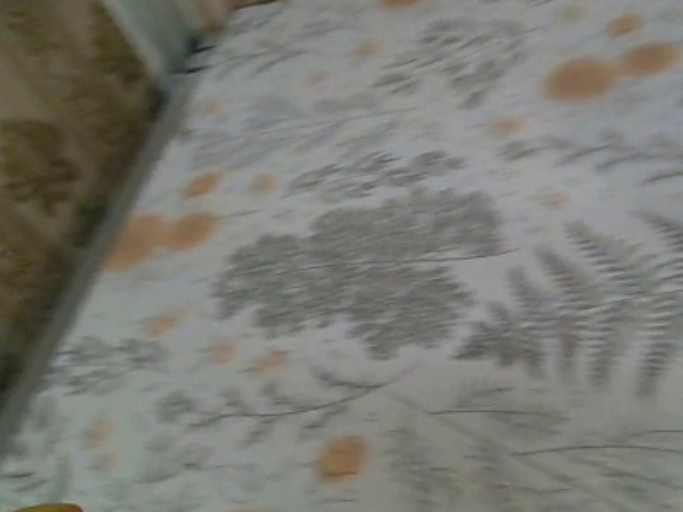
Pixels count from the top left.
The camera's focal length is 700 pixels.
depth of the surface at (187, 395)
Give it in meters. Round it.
0.34 meters.
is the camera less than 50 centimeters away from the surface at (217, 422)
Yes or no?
Yes.
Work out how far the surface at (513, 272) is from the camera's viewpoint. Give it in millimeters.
318 millimeters.
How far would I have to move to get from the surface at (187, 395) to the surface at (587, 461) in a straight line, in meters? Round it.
0.19 meters.
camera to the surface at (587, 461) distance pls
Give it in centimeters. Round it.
25 centimeters.
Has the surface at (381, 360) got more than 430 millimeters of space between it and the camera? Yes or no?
No.
